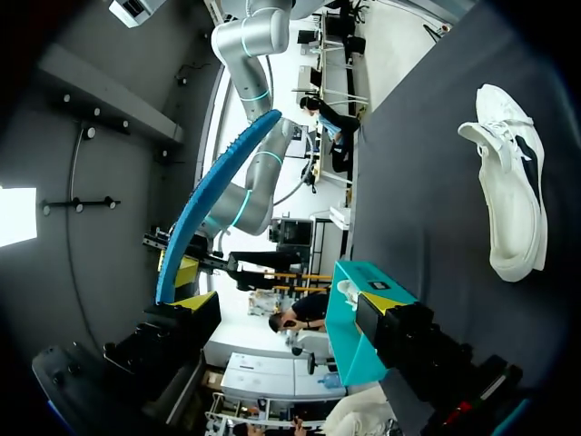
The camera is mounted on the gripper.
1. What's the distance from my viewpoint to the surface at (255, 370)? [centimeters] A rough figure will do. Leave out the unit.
240
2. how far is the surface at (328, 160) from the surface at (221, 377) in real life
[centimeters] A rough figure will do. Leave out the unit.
403
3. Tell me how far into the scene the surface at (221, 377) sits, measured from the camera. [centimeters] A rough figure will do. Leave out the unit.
223
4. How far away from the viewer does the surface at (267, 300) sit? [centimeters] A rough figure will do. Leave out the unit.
341
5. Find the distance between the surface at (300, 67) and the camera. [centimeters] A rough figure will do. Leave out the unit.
294
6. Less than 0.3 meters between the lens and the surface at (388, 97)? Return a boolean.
false
